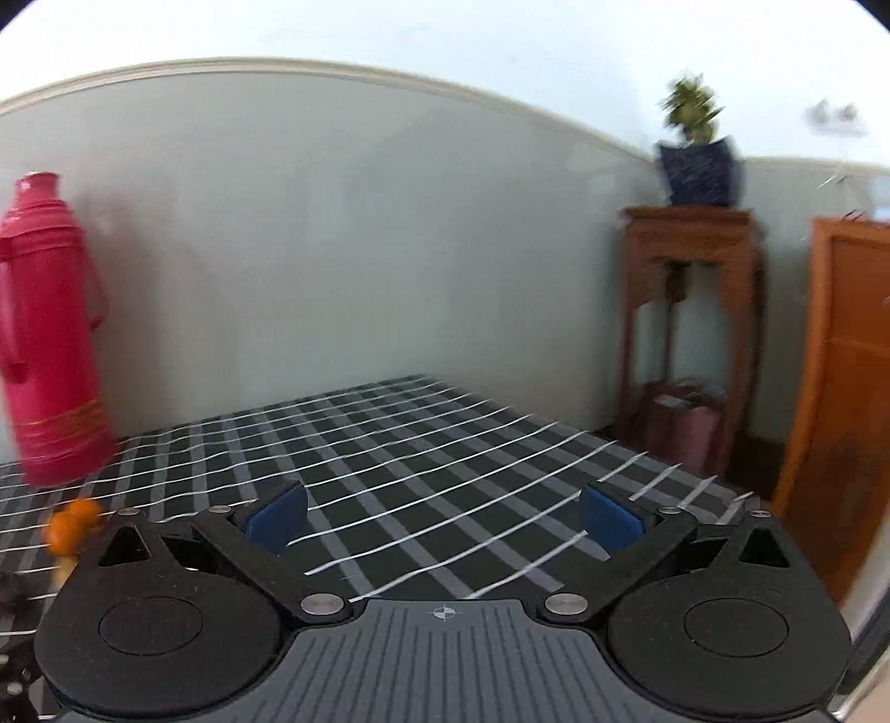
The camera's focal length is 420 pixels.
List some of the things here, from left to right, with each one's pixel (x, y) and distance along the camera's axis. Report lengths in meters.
1. pink bag: [677, 422]; 0.819 m
2. potted plant: [701, 169]; 0.693 m

